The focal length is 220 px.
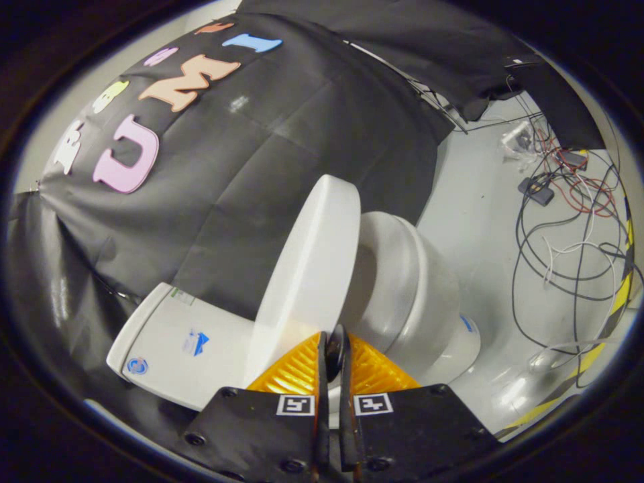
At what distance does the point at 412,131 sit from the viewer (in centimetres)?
77.5

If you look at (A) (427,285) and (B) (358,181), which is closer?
(A) (427,285)

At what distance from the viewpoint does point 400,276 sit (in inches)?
7.95

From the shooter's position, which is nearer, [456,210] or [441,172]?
[456,210]

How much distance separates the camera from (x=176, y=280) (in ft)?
2.199

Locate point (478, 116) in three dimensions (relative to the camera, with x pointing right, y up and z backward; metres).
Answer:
(0.779, 0.755, -0.721)

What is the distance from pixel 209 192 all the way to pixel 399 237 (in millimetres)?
650

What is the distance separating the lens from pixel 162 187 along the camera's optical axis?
60.9 cm

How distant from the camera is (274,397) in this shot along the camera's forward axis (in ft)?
0.199

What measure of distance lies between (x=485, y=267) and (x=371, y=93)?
2.786ft

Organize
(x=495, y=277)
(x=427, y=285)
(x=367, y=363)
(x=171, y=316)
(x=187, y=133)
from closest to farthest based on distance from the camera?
(x=367, y=363) < (x=427, y=285) < (x=171, y=316) < (x=495, y=277) < (x=187, y=133)

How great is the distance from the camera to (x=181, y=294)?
473mm

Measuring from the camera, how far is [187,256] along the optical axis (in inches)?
26.49

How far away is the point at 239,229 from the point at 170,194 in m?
0.306

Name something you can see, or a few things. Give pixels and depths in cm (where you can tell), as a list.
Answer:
- pale floor (477,221): 57.4 cm
- small black box (537,191)
- toilet lid (309,267)

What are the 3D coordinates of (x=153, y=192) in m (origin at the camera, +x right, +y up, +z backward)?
(-0.611, 0.211, -0.605)

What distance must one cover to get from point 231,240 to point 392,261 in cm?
60.7

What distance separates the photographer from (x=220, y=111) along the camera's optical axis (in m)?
0.594
